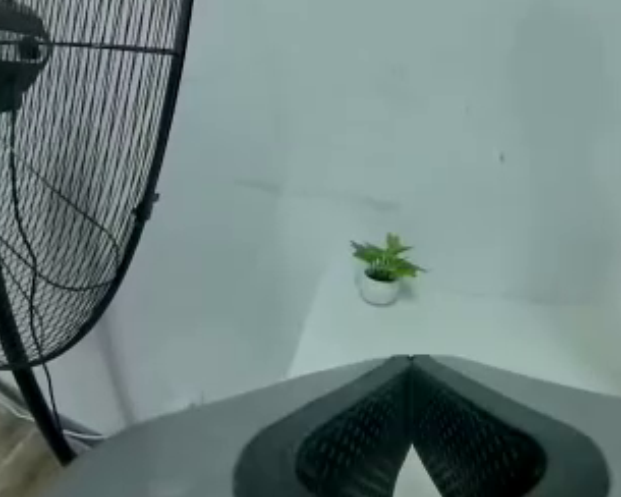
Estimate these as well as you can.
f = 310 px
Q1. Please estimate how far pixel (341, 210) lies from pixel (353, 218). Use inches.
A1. 0.9in

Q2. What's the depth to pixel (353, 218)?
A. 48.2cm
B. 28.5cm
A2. A

